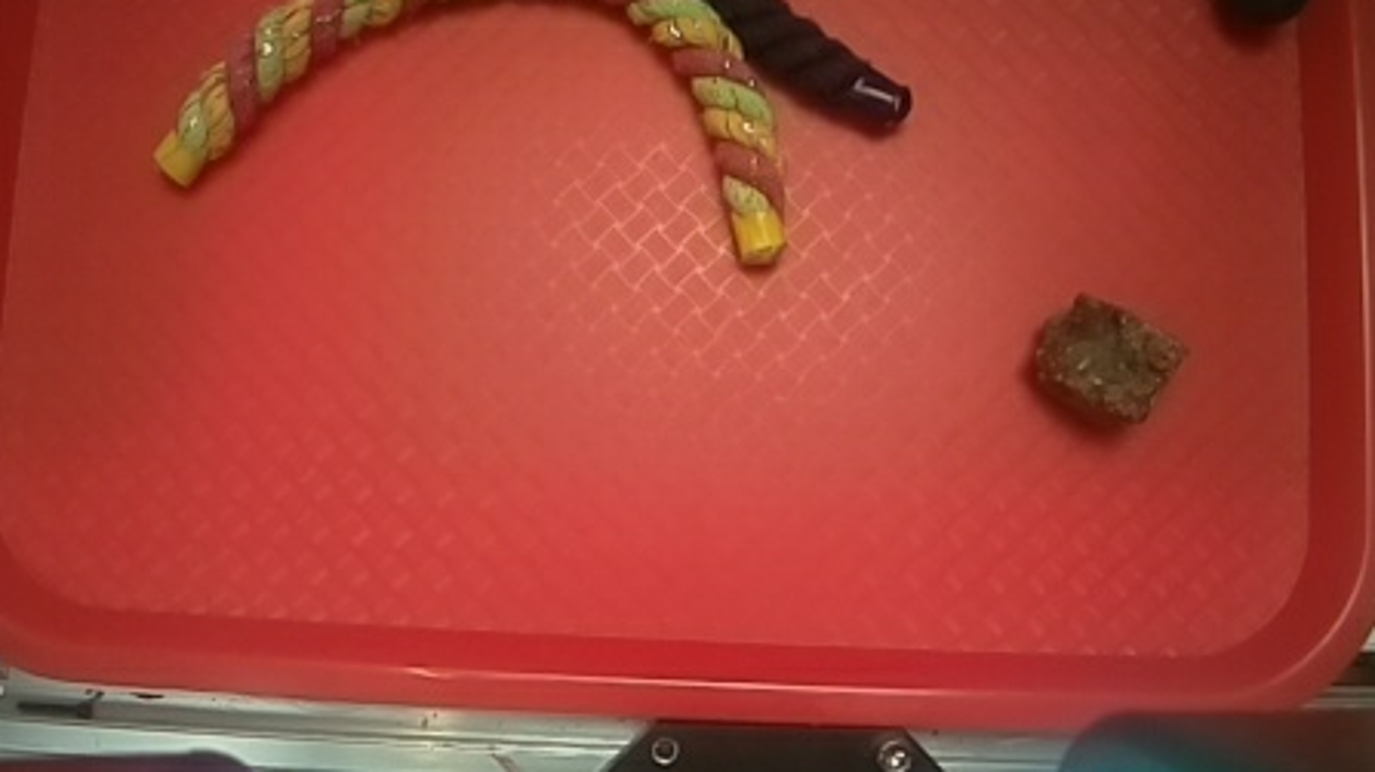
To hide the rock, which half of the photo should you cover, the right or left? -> right
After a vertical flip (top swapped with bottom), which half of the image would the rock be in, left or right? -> right
